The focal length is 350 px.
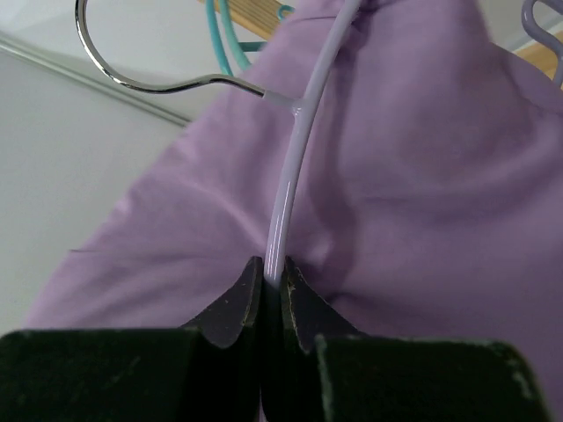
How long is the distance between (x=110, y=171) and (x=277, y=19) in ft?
2.176

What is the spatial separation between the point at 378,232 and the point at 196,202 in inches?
3.38

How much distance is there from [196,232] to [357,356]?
13.6 centimetres

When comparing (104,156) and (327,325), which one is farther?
(104,156)

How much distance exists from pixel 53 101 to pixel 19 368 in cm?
105.1

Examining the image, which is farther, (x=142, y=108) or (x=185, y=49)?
(x=142, y=108)

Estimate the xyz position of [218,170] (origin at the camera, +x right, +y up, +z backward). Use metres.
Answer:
(-0.030, 0.021, -0.166)

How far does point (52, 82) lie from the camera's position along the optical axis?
88.0 cm

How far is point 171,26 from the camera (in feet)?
2.325

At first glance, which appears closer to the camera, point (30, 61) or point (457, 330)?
point (457, 330)

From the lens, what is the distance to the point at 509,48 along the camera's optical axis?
0.606 metres

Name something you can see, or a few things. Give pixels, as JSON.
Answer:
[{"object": "cloth", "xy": [413, 175]}]

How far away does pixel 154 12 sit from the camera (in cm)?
68.3

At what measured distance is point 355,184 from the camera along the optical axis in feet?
0.494

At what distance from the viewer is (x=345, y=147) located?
0.150 metres

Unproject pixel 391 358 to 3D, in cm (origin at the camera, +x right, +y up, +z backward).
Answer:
(1.1, -1.4, -3.3)

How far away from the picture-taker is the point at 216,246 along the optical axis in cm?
15.7

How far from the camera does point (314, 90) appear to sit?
0.121 metres
